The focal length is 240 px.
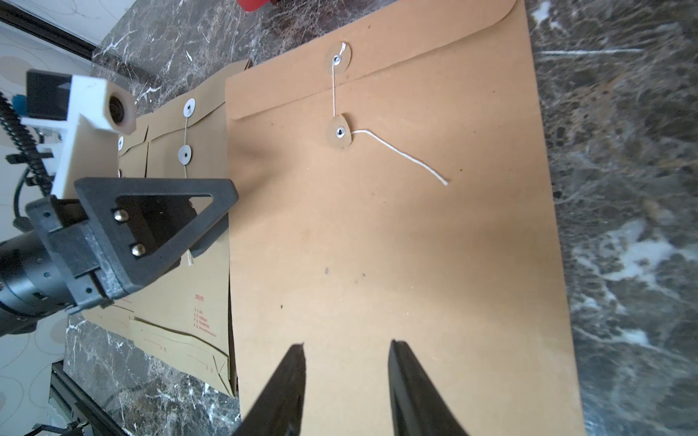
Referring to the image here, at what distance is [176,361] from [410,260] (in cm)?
31.6

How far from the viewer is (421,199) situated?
163 mm

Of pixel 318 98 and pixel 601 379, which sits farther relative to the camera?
pixel 318 98

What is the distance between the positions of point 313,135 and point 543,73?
15.5 centimetres

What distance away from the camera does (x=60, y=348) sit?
58.3 centimetres

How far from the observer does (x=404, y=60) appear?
0.570 ft

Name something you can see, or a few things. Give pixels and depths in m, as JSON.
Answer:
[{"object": "body disc", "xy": [340, 132], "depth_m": 0.192}, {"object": "flap disc", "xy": [339, 57], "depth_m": 0.198}]

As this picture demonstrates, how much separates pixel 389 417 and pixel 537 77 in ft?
0.709

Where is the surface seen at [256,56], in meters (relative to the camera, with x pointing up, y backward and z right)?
(0.165, -0.268, -0.100)

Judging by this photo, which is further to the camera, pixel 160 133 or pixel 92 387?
pixel 92 387

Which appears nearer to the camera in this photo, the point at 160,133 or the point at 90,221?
the point at 90,221

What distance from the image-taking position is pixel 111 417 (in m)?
0.394

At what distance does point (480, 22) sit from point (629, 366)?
187 mm

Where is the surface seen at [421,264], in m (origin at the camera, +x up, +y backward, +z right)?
(-0.029, -0.161, 0.049)

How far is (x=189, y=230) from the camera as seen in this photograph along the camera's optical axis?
0.159 metres

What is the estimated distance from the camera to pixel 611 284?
11.7 cm

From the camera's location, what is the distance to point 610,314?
116 millimetres

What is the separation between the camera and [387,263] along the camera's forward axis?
172 millimetres
